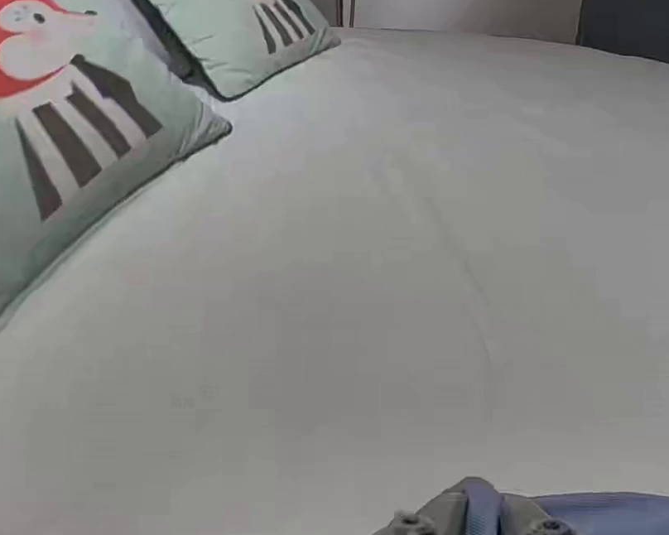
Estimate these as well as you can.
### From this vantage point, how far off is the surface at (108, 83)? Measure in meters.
The surface at (108, 83) sits about 0.482 m away.

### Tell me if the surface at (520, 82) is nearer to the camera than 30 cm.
no

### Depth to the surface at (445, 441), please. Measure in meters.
I'd say 0.240 m.

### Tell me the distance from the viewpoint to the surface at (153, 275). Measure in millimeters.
The camera is 398 mm from the surface at (153, 275).

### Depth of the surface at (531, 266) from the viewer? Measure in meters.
About 0.343 m from the camera.

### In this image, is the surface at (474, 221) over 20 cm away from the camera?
yes

